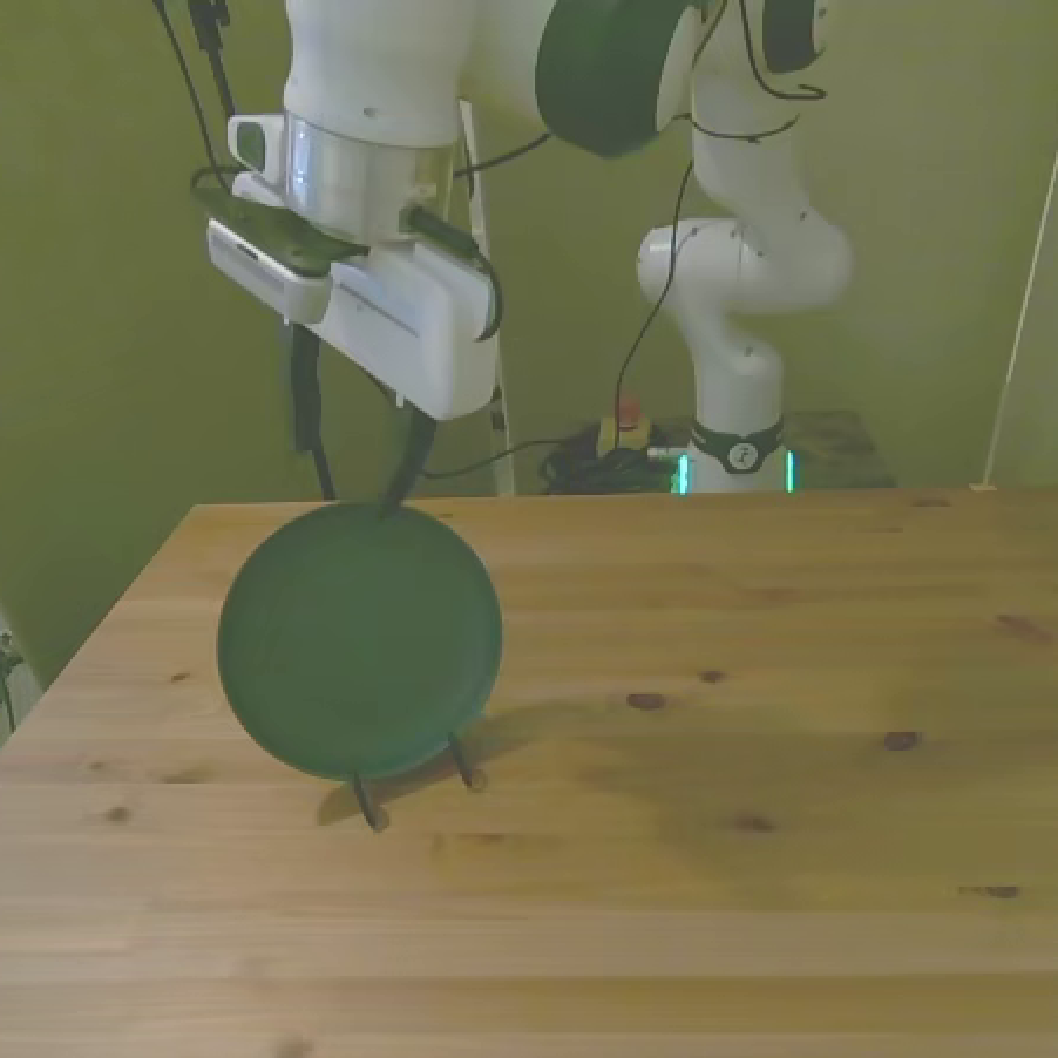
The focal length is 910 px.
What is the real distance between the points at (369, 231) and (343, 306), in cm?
5.8
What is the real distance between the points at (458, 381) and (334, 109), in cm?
13.7
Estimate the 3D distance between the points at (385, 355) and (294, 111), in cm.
12.3
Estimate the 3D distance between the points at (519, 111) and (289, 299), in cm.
17.2
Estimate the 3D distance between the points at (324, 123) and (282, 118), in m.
0.03
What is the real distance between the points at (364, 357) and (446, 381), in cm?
6.7
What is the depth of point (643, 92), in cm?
46.0
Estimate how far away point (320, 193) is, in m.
0.45
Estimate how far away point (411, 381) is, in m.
0.49
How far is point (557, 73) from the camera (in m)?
0.46
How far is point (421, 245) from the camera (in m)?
0.47
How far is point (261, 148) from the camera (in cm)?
47.8
